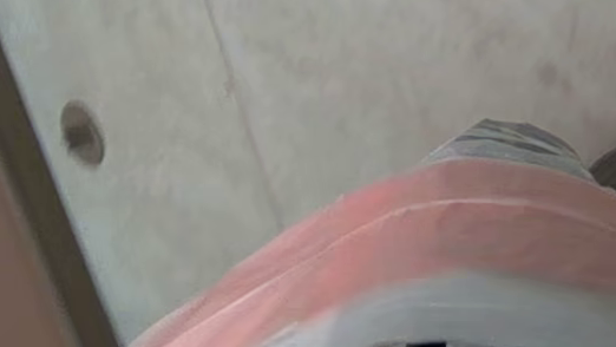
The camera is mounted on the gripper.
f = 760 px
Operator: So how far away from us is the point at <192, 217> in this picture? Tell me briefly.
Robot: Maybe 63.0cm.
Operator: how far away is the point at <537, 24> from the camera in this shot
Answer in a sentence.
Robot: That's 36.1cm.
Operator: Less than 20cm from the camera: is that where the point at <213, 128> is? Return a boolean.
Robot: false
